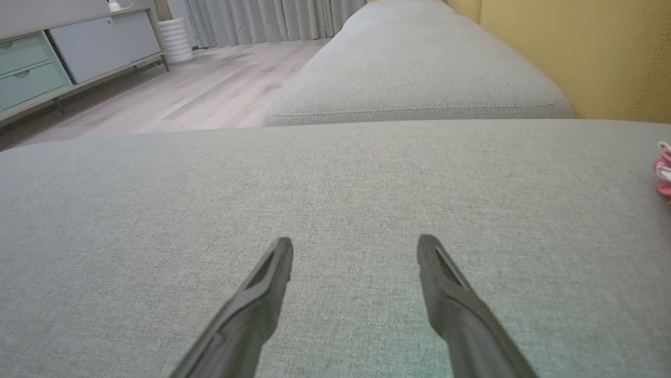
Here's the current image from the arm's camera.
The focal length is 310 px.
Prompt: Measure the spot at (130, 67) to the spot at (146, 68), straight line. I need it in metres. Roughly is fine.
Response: Around 0.54 metres.

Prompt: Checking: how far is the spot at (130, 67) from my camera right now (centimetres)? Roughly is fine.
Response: Around 243 centimetres.

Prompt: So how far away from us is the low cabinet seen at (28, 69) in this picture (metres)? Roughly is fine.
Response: Around 1.75 metres.

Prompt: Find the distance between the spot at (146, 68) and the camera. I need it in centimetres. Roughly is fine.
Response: Around 292 centimetres.

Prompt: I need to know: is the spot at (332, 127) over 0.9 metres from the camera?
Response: No.

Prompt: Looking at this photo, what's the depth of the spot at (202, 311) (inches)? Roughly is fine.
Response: Around 6 inches.

